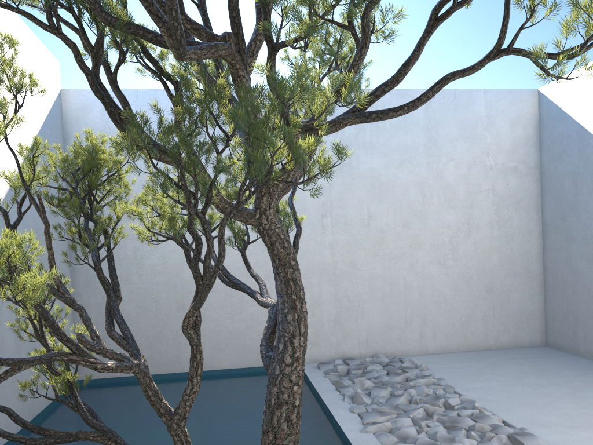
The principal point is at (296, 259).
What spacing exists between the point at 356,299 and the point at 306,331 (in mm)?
3090

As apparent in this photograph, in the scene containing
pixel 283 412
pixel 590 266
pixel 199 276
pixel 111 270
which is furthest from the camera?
pixel 590 266

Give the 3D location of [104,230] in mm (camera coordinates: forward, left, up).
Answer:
(2470, 926, 139)

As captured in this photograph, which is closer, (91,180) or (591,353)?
(91,180)

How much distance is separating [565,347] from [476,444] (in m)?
2.89

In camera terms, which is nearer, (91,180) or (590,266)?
(91,180)

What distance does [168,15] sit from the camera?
1.30 meters

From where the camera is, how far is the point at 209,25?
2091 millimetres

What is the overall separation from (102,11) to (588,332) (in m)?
4.99

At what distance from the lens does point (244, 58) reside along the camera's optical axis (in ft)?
5.57

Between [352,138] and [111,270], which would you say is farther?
[352,138]

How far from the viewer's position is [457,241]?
212 inches

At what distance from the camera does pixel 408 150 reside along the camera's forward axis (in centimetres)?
529

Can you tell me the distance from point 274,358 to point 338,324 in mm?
3122

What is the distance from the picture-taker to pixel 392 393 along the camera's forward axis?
399cm

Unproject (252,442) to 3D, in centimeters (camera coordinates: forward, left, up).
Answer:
(324, 28, -116)

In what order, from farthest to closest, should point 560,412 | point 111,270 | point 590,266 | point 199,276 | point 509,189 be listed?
point 509,189 > point 590,266 > point 560,412 > point 111,270 > point 199,276

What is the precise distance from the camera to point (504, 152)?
5438 millimetres

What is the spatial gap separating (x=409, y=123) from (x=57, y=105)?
3.40m

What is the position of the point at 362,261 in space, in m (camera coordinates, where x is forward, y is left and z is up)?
(5.25, -0.68, -0.01)

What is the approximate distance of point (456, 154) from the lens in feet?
17.6

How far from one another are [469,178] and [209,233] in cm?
431

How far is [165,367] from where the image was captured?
4.99 metres
